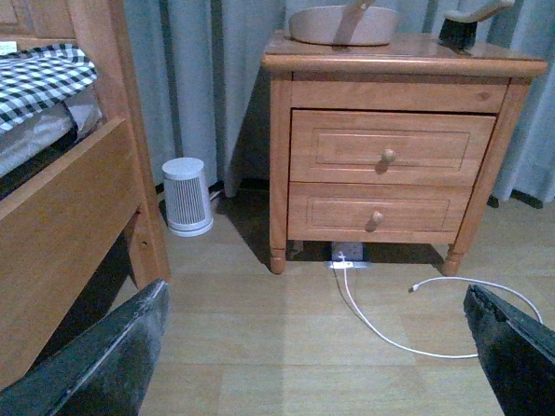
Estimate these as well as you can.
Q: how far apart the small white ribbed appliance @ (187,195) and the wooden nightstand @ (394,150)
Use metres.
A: About 0.53 metres, straight-line.
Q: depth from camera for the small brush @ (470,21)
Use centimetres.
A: I'd estimate 70 centimetres.
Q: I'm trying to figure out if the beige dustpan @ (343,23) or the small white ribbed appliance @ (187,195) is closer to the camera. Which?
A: The nearer one is the beige dustpan.
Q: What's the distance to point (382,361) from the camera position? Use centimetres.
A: It's 68 centimetres away.
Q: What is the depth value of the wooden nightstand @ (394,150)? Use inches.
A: The camera is 28 inches from the wooden nightstand @ (394,150).
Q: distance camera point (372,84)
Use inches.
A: Looks like 26 inches.
